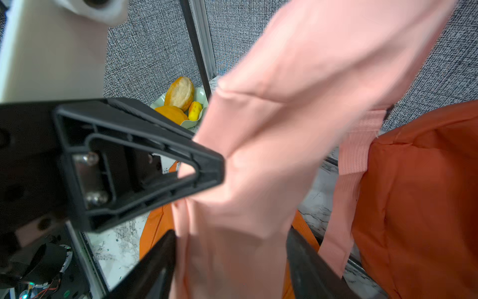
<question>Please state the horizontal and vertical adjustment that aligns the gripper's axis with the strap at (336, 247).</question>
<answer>16.0 cm right, 16.2 cm down</answer>
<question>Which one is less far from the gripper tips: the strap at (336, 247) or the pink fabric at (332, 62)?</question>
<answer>The pink fabric</answer>
